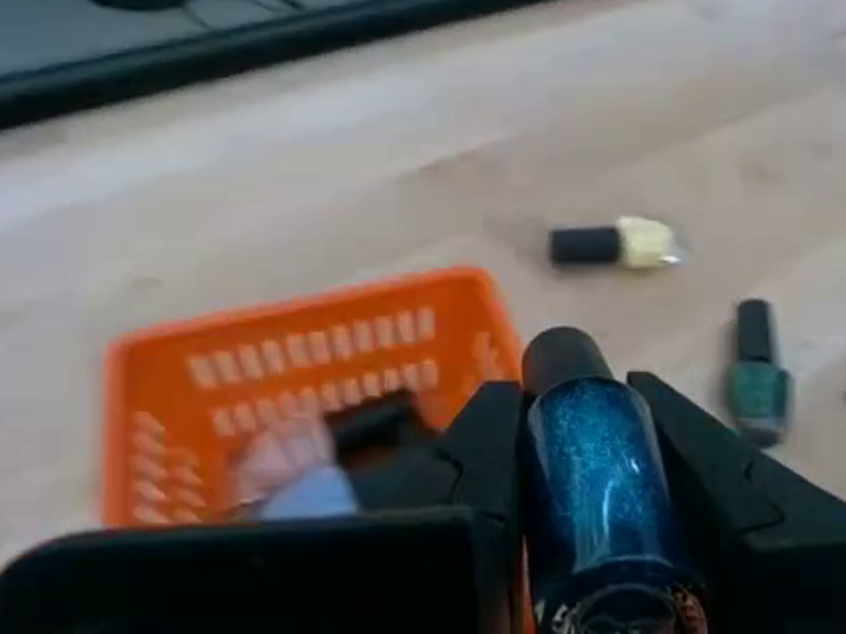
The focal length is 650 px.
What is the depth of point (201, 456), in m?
0.20
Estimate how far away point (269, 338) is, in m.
0.20
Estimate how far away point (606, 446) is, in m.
0.07
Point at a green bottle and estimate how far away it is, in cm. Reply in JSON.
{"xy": [759, 382], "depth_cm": 24.4}
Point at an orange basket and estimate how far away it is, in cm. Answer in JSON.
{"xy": [233, 368], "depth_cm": 19.7}
